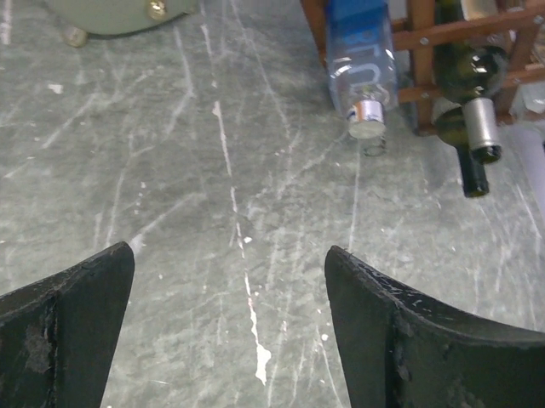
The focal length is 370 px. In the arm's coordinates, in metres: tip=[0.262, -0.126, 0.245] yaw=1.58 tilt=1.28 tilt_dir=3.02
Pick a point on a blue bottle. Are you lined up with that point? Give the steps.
Blue bottle: at (360, 54)
Where the gripper would land if lowered straight down: (139, 303)
Offset right in the image ≈ 0.150 m
Offset up in the image ≈ 0.216 m
Image right, in the arm's axes = (cos(yaw), sin(yaw)) = (cos(1.58), sin(1.58)) = (-0.009, 1.000)
Image up, in the arm's axes = (-sin(yaw), cos(yaw)) = (-1.000, -0.009)
Move = offset right × image right + offset up × image up = 0.150 × (-0.009, 1.000) + 0.216 × (-1.000, -0.009) = (-0.217, 0.148) m
Goal = tip + move = (0.262, -0.126) + (-0.217, 0.148) = (0.045, 0.022) m
Distance to move = √((-0.217)² + 0.148²) = 0.263 m
Lined up (within 0.02 m)? 0.263 ≥ 0.02, so no
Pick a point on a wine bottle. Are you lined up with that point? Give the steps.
Wine bottle: at (471, 59)
Where the gripper would land if lowered straight down: (139, 303)
Offset right in the image ≈ 0.305 m
Offset up in the image ≈ 0.264 m
Image right, in the arm's axes = (cos(yaw), sin(yaw)) = (cos(1.58), sin(1.58)) = (-0.009, 1.000)
Image up, in the arm's axes = (-sin(yaw), cos(yaw)) = (-1.000, -0.009)
Move = offset right × image right + offset up × image up = 0.305 × (-0.009, 1.000) + 0.264 × (-1.000, -0.009) = (-0.267, 0.303) m
Goal = tip + move = (0.262, -0.126) + (-0.267, 0.303) = (-0.005, 0.177) m
Distance to move = √((-0.267)² + 0.303²) = 0.404 m
Lined up (within 0.02 m)? 0.404 ≥ 0.02, so no
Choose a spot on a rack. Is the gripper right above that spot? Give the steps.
Rack: at (418, 34)
Where the gripper would land if lowered straight down: (139, 303)
Offset right in the image ≈ 0.240 m
Offset up in the image ≈ 0.281 m
Image right, in the arm's axes = (cos(yaw), sin(yaw)) = (cos(1.58), sin(1.58)) = (-0.009, 1.000)
Image up, in the arm's axes = (-sin(yaw), cos(yaw)) = (-1.000, -0.009)
Move = offset right × image right + offset up × image up = 0.240 × (-0.009, 1.000) + 0.281 × (-1.000, -0.009) = (-0.283, 0.237) m
Goal = tip + move = (0.262, -0.126) + (-0.283, 0.237) = (-0.021, 0.111) m
Distance to move = √((-0.283)² + 0.237²) = 0.369 m
Lined up (within 0.02 m)? 0.369 ≥ 0.02, so no
